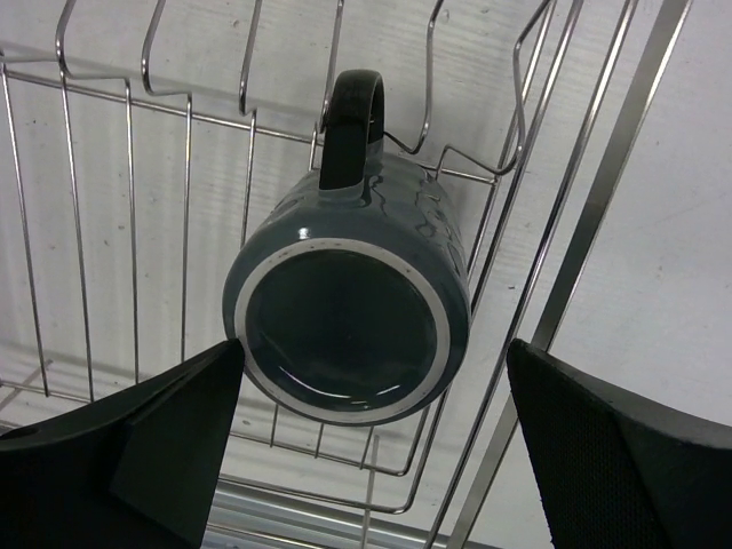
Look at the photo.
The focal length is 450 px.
Work out how far point [86, 167] is from the camera's viewpoint. Answer in cm. Return JSON.
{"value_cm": 25.1}

Any idea how far point [637, 307] is from point [86, 167] in cm? Return JSON.
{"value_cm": 32.2}

Where along the depth axis is point [637, 307], counting from the camera in cm? Return JSON.
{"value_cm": 25.4}

Give the 3D distance separating point [654, 261] and point [284, 81]. Answer in cm. Return JSON.
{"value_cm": 21.8}

How far back from the lens is point [654, 261] in cm? Return JSON.
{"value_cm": 24.3}

Which is nearer in depth, point [500, 96] or point [380, 428]? Return JSON.
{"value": "point [500, 96]"}

